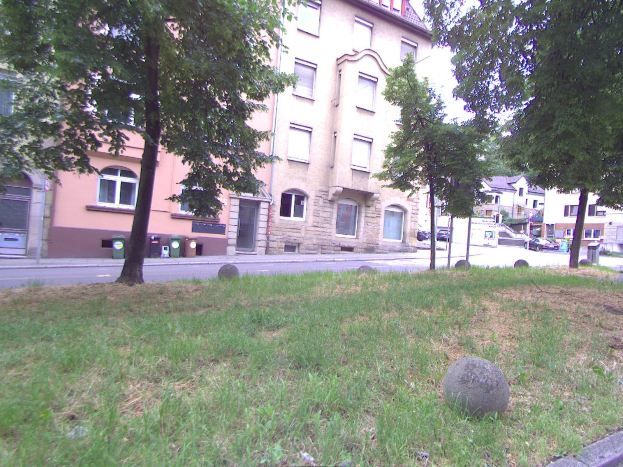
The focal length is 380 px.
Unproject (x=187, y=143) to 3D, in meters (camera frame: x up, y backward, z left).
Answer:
(1.32, -5.92, 1.89)

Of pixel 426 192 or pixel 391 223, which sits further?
pixel 391 223

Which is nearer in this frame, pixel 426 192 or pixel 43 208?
pixel 426 192

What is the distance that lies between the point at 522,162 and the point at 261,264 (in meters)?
9.73

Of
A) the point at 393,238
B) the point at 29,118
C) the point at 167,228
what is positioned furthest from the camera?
the point at 393,238

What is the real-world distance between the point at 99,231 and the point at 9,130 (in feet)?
37.6

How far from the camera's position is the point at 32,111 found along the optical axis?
16.8 feet

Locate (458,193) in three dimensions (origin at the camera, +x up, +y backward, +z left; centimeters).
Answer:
(107, -1062, -411)

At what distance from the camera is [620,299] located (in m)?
7.05

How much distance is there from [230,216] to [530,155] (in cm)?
1326

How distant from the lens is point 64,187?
15.1 metres

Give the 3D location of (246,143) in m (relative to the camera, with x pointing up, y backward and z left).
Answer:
(1.68, -7.44, 1.24)

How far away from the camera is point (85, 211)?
1542cm

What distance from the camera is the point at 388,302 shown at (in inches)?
238

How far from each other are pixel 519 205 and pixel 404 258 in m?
64.5

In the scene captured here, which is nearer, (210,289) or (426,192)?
(210,289)

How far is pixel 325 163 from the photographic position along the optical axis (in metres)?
20.7

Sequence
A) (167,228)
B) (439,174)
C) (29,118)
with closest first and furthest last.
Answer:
(29,118)
(439,174)
(167,228)

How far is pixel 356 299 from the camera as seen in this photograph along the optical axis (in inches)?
235

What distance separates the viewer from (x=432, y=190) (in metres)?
11.1

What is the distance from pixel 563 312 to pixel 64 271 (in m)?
12.6

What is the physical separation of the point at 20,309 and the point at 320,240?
16.2m

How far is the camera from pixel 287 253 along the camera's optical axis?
19.3 metres
